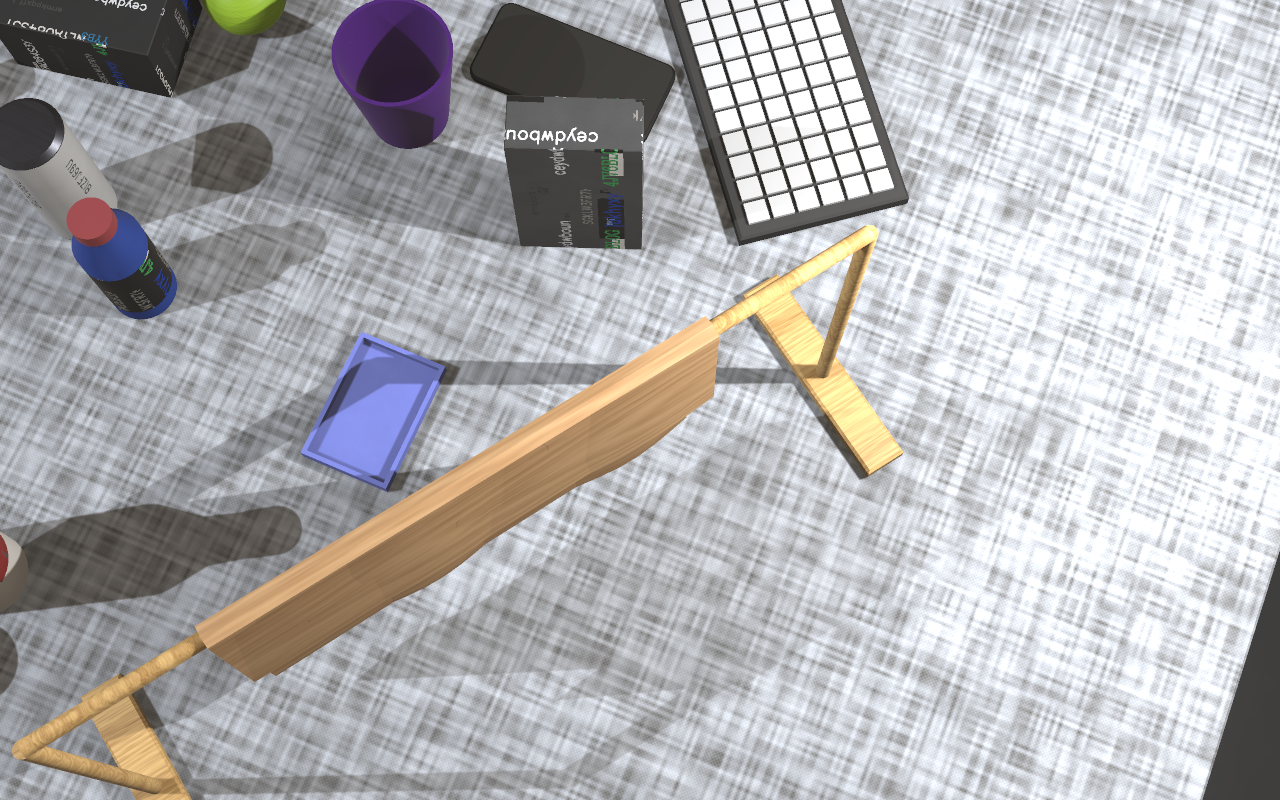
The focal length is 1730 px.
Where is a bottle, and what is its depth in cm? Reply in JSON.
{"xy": [120, 259], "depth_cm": 116.5}
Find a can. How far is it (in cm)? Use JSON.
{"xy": [48, 162], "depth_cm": 115.5}
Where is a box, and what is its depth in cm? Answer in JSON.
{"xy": [576, 170], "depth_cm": 114.2}
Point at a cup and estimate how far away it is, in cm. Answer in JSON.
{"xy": [397, 69], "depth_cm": 129.8}
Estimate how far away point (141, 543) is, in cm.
121.0
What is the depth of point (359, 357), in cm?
124.7
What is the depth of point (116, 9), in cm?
125.5
